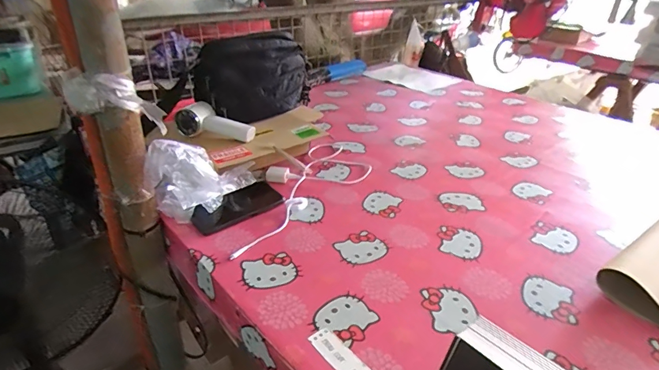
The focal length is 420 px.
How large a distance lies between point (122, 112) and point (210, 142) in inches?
11.39

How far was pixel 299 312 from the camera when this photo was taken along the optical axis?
56.7cm

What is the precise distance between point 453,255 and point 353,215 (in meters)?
0.183

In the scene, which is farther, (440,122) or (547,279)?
(440,122)

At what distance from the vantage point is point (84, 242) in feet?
3.877

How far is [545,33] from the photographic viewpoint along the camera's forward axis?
2167 mm

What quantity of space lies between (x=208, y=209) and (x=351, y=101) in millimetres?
742

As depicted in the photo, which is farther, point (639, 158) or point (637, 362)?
point (639, 158)

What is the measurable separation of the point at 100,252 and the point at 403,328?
3.167 feet

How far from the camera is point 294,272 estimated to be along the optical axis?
0.634 metres

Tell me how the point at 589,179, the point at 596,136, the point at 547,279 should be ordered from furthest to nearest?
the point at 596,136, the point at 589,179, the point at 547,279

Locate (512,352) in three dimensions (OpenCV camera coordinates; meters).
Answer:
(0.139, 0.127, 0.320)

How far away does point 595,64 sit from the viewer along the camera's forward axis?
204.4cm

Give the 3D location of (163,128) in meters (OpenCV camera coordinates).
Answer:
(-0.268, -0.091, 0.679)

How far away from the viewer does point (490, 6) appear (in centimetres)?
203.0

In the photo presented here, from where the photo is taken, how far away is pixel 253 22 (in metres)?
1.397

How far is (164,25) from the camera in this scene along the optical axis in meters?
1.157

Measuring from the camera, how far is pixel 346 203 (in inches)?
30.89

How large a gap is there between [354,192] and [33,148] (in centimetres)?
103.4

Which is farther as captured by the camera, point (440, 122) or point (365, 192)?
point (440, 122)

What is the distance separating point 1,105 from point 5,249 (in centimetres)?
111.1

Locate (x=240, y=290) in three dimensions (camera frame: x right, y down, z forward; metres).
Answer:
(-0.126, 0.151, 0.600)

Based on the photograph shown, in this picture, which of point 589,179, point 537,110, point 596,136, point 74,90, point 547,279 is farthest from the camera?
point 537,110
